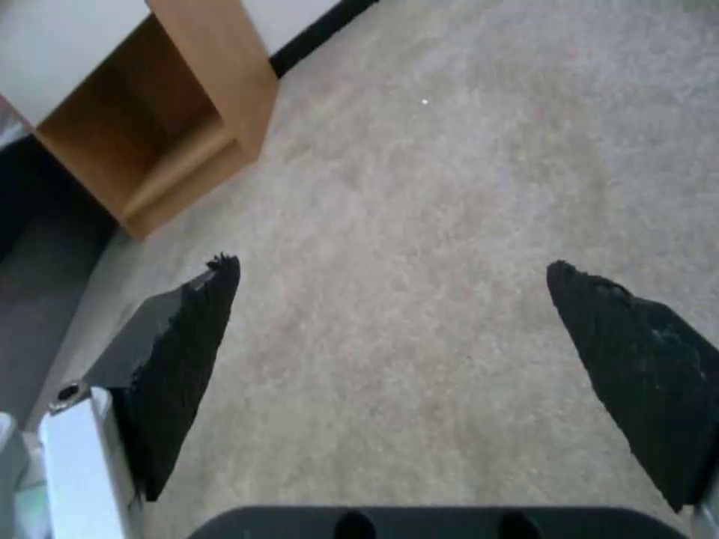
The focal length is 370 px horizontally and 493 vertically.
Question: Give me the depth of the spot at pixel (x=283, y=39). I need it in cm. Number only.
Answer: 98.4

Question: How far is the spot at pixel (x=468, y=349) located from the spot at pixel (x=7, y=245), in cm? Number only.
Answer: 96.5

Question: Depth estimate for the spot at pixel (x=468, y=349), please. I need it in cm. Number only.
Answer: 32.3

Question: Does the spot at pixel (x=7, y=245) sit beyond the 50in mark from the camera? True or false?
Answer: false

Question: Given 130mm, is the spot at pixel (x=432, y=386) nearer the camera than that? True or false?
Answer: false

